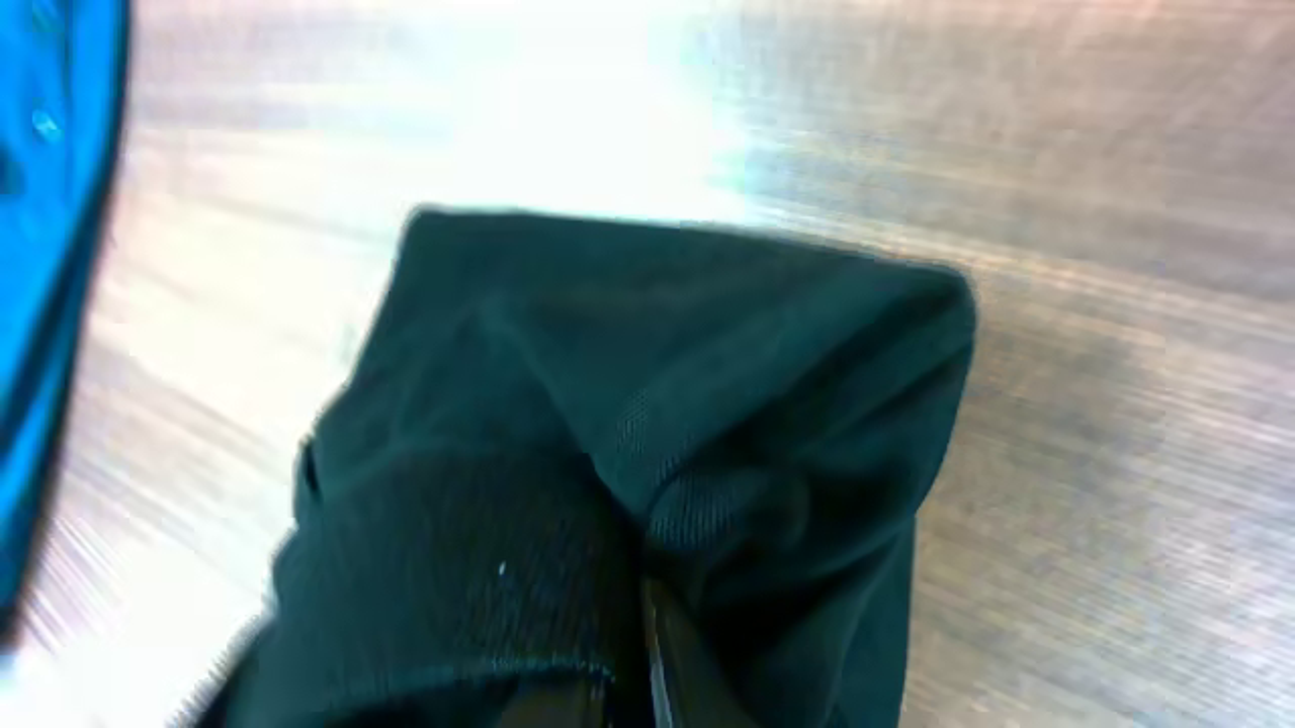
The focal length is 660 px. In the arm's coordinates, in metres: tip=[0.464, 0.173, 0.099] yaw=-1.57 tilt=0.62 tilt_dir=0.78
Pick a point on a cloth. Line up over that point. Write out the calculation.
Cloth: at (650, 401)
Spot straight below the gripper: (699, 560)
Error right in the picture ≈ -0.022 m
Error up in the picture ≈ 0.026 m
Picture right, in the arm's axes = (cos(yaw), sin(yaw)) = (cos(-1.57), sin(-1.57)) = (0.001, -1.000)
Picture up, in the arm's axes = (-sin(yaw), cos(yaw)) = (1.000, 0.001)
Move = error right × picture right + error up × picture up = -0.022 × (0.001, -1.000) + 0.026 × (1.000, 0.001) = (0.026, 0.022) m
Target = tip + move = (0.464, 0.173) + (0.026, 0.022) = (0.490, 0.195) m
Length of the move = √(0.026² + 0.022²) = 0.034 m
Already lined up (within 0.02 m)? 0.034 ≥ 0.02, so no
